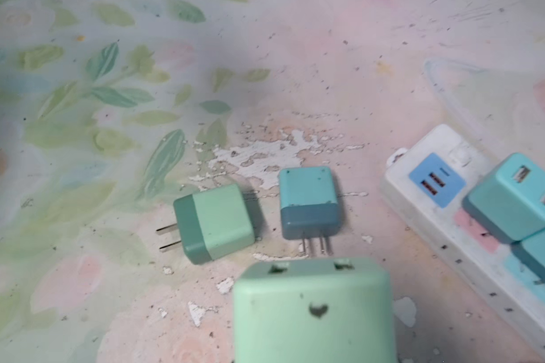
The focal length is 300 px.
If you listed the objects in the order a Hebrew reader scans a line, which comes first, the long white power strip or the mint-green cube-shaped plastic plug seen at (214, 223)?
the long white power strip
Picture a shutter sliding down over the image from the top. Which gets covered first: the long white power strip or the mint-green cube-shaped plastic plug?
the mint-green cube-shaped plastic plug
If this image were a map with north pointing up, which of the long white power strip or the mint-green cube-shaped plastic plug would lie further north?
the mint-green cube-shaped plastic plug
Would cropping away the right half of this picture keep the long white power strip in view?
no
